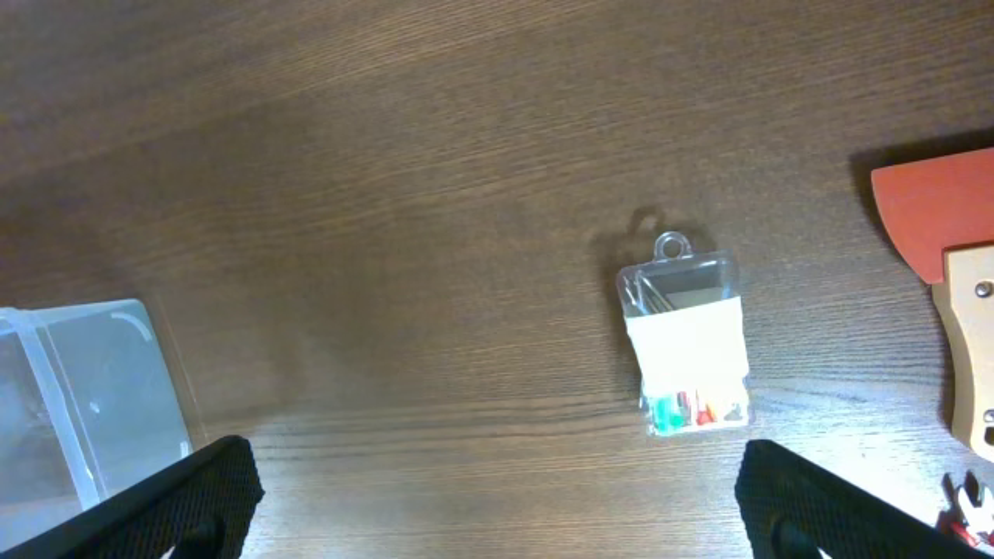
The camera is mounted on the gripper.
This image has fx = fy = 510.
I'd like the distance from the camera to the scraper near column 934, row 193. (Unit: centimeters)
28.1
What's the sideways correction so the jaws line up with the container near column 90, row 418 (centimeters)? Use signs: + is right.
-27.3
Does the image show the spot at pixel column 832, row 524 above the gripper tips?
no
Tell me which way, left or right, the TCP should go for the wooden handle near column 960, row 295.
right
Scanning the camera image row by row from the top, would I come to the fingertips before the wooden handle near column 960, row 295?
no
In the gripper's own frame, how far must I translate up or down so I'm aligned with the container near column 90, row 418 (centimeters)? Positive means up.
-15.6
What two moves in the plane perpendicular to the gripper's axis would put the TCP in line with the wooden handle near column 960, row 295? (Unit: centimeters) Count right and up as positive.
(26.5, -5.6)
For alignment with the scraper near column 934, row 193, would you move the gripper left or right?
right
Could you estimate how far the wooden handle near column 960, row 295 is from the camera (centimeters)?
28.3
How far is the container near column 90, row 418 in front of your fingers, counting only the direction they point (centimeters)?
19.4
